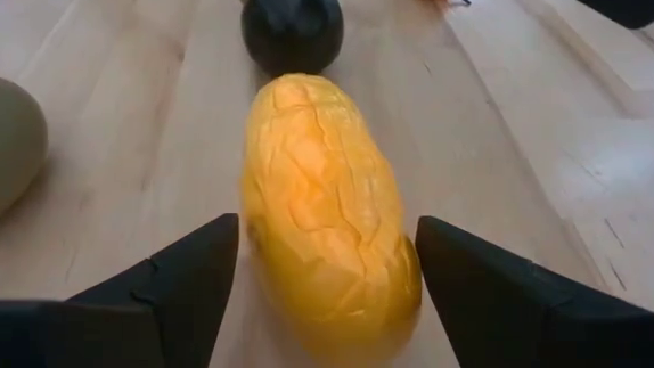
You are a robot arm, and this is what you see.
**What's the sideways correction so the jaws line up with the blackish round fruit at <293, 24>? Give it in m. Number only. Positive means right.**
-0.015

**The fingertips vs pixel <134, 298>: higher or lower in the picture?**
higher

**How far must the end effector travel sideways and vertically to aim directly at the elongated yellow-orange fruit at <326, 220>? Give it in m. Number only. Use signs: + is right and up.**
[-0.004, 0.009]

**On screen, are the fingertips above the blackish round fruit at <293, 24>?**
no

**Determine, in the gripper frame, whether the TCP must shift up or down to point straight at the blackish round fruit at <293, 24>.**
up

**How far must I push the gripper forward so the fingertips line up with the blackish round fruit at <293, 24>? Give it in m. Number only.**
0.108

